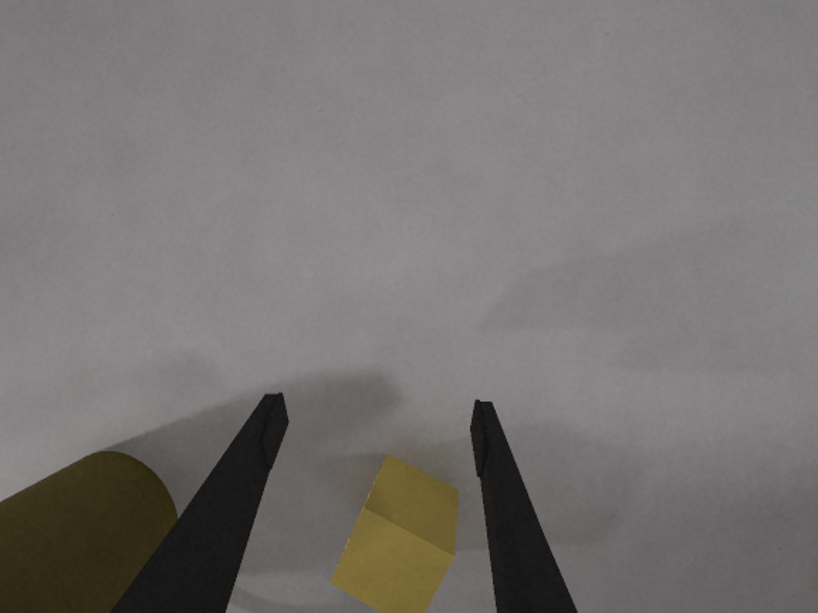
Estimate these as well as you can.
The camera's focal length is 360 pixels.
Prompt: Which way is the spot at pixel (16, 63) from the gripper, left or right?
Response: left

Prompt: fingertips to the spot at pixel (16, 63), forward component along the approach axis only (centimetres)? Round it.
Response: 13

Prompt: Do you know how far the fingertips are from the mug (centimetres)? Round it.
Response: 16

Prompt: The cube: nearer than 3 cm to the end effector's fingertips? True or false?
Response: False.

